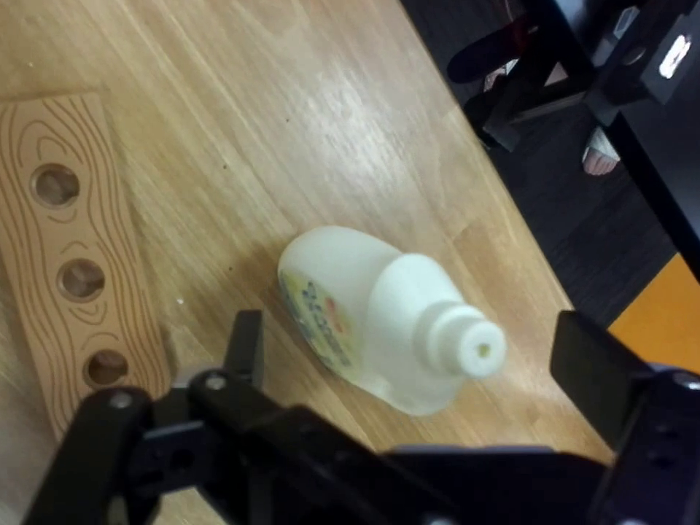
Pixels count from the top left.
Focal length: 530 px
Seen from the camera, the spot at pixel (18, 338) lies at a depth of 16 cm.
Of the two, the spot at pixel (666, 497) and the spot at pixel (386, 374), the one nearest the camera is the spot at pixel (666, 497).
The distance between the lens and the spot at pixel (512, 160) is 118 cm.
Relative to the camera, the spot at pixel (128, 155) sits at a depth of 18 cm.
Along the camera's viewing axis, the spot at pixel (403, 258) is 14 cm out.
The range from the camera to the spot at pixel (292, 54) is 20 cm.
